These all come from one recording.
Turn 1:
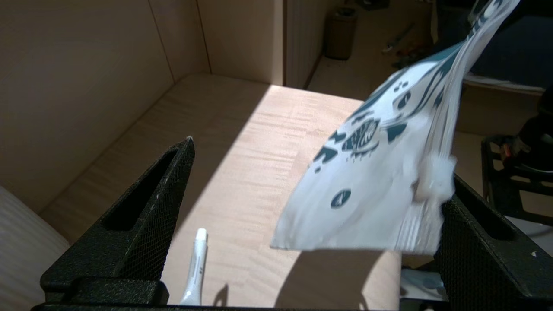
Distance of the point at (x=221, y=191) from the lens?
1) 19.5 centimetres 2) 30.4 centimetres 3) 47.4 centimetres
2
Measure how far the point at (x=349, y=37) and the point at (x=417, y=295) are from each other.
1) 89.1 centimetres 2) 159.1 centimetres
2
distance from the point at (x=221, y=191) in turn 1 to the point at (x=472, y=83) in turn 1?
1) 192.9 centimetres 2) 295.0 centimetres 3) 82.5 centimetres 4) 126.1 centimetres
4
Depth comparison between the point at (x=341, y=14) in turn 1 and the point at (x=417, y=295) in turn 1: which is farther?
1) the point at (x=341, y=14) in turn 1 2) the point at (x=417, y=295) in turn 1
1
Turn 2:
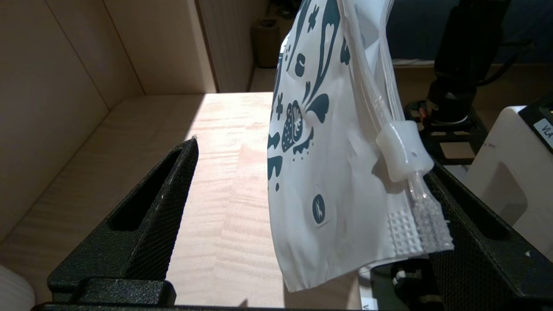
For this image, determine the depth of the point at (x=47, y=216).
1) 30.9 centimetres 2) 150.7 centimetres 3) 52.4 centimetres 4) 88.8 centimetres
1
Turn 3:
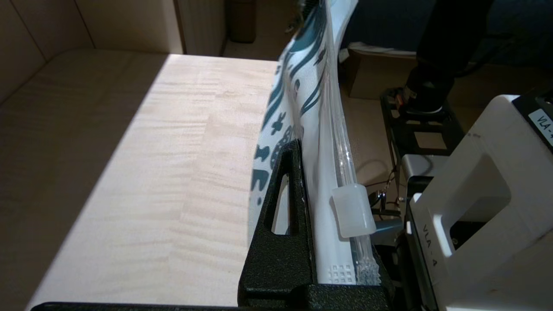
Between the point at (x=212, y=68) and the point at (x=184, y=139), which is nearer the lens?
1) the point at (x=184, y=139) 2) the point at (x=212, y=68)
1
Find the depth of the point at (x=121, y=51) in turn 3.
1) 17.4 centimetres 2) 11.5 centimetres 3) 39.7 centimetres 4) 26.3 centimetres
3
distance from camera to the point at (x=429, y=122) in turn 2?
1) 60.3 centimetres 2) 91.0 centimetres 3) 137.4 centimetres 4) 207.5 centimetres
1
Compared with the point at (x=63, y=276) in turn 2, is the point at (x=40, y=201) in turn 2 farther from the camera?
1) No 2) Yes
2
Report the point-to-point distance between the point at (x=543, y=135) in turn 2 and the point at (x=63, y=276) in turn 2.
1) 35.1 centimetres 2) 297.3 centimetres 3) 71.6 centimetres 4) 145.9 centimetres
1
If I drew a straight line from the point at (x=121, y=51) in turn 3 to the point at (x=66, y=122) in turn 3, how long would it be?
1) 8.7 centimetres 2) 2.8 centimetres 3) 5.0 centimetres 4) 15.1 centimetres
4
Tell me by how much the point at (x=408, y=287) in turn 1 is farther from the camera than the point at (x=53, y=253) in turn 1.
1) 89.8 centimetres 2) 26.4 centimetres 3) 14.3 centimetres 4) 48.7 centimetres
4
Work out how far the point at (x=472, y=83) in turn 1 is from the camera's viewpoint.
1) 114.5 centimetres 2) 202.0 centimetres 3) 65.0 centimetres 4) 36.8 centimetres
1
